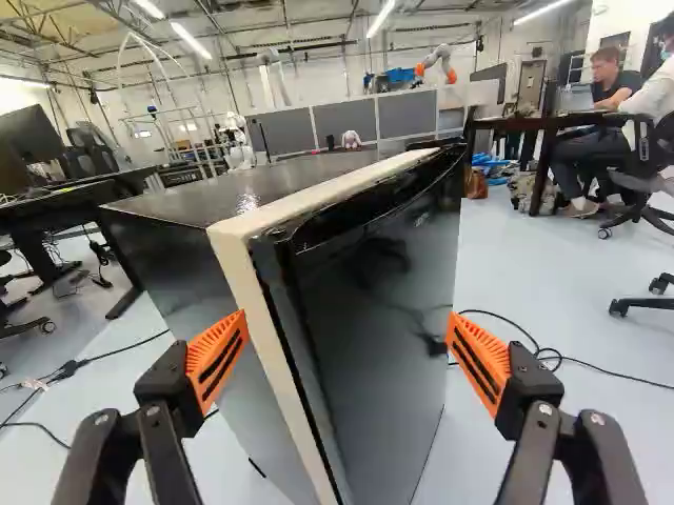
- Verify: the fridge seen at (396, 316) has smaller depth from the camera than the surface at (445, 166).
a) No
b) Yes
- b
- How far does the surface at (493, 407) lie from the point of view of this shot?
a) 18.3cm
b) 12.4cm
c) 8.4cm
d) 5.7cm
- b
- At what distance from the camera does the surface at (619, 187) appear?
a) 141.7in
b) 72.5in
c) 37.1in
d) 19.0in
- b
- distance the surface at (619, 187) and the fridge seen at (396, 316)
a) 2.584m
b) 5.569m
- a
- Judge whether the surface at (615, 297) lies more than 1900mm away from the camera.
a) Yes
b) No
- b
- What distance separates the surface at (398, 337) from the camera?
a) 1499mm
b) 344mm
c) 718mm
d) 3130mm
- b
